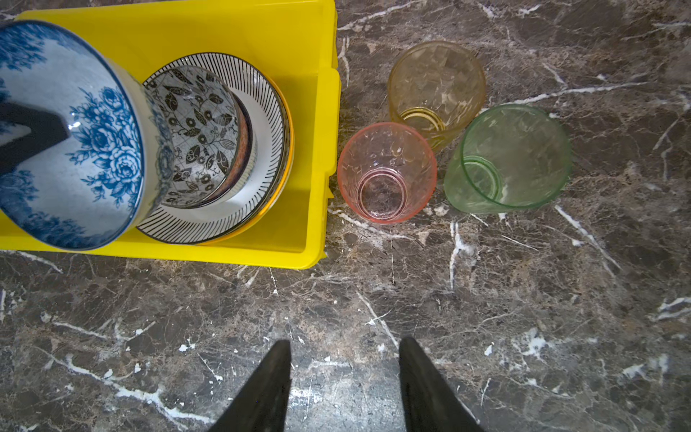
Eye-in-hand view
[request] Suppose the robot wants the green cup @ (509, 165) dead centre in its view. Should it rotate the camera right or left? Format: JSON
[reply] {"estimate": "right"}
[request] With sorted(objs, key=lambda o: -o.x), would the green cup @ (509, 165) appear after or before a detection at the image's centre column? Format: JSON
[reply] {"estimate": "before"}
